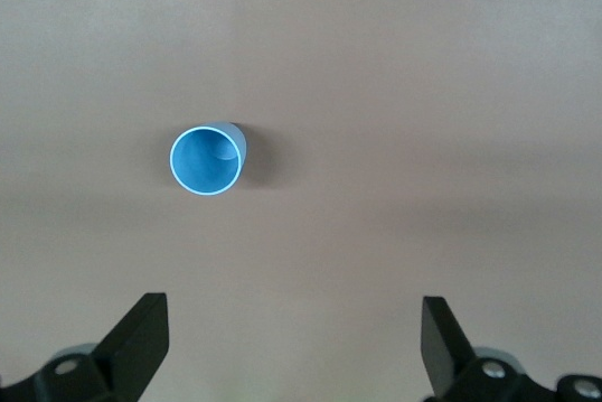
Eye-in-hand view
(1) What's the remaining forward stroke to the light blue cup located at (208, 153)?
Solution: Approx. 41.1cm
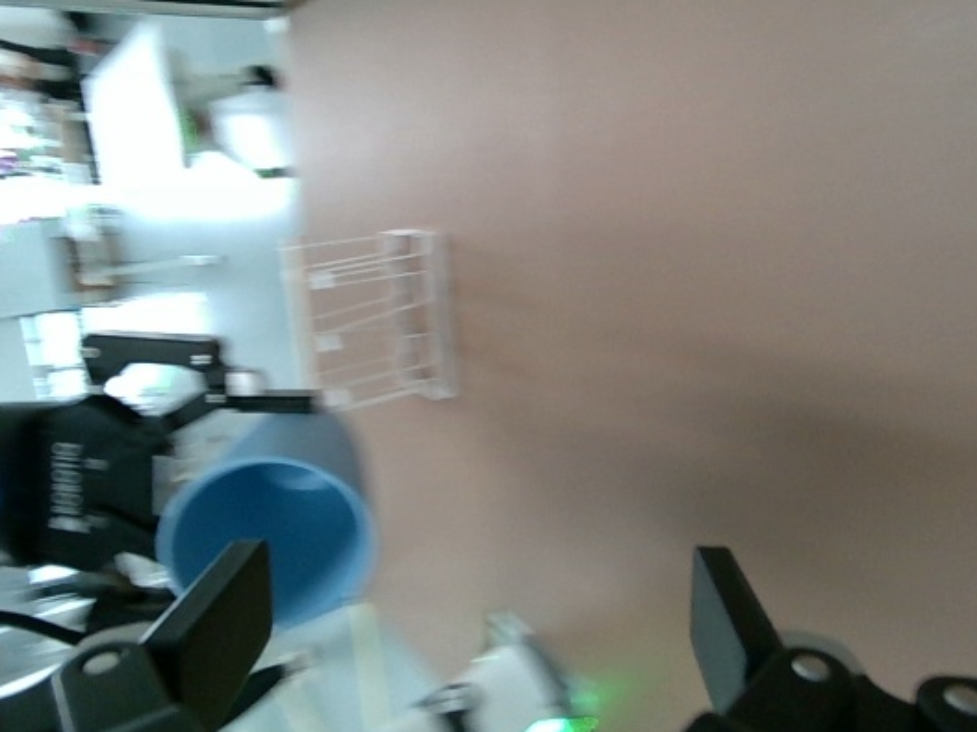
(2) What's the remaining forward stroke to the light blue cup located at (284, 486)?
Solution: Approx. 14.2cm
